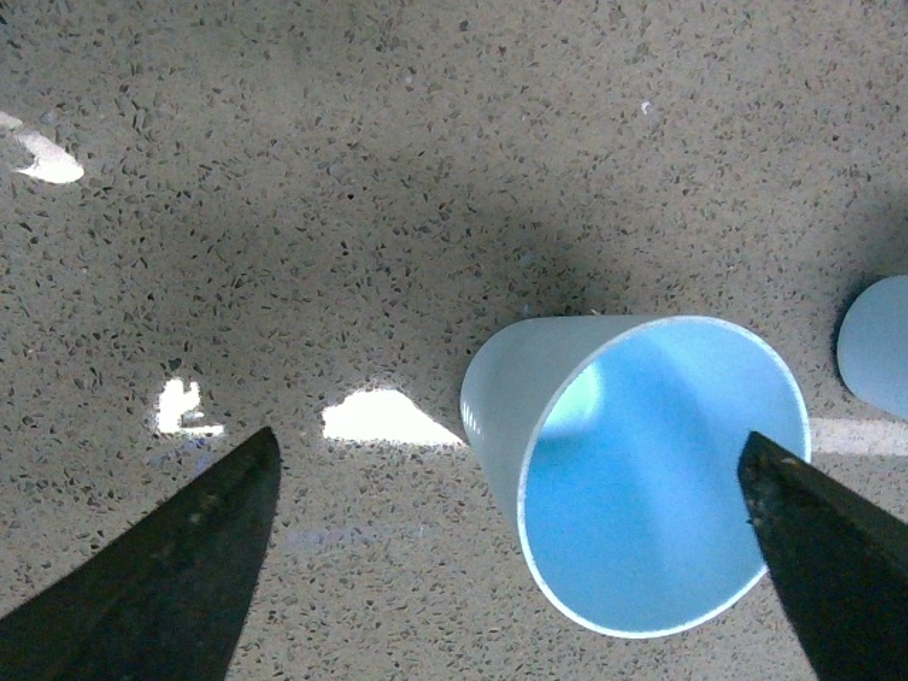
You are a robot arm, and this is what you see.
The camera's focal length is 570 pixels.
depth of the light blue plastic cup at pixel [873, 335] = 219 millimetres
